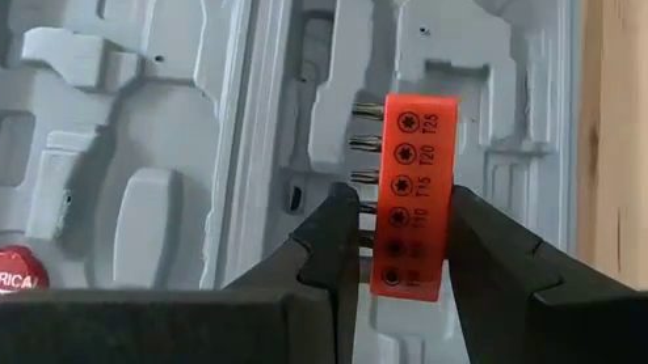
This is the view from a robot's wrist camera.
the orange bit holder at pixel 412,194 overall length ... 4.5 cm
the orange bit holder at pixel 412,194 width estimate ... 1.6 cm
the red tape roll at pixel 1,278 compared to the orange bit holder at pixel 412,194, nearer ... the orange bit holder
